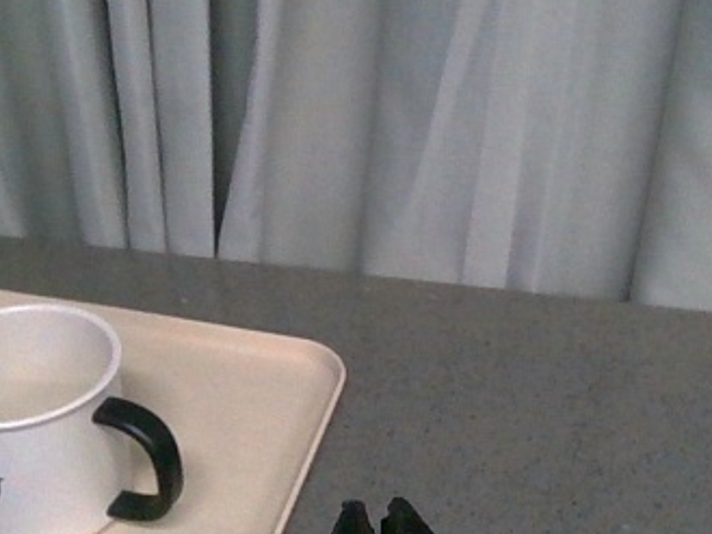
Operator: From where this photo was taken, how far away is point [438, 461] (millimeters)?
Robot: 458
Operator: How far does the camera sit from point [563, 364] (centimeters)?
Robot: 54.3
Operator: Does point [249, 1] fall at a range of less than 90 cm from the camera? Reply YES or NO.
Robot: YES
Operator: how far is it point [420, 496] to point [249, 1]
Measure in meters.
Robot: 0.324
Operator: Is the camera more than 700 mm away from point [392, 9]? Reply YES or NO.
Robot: NO
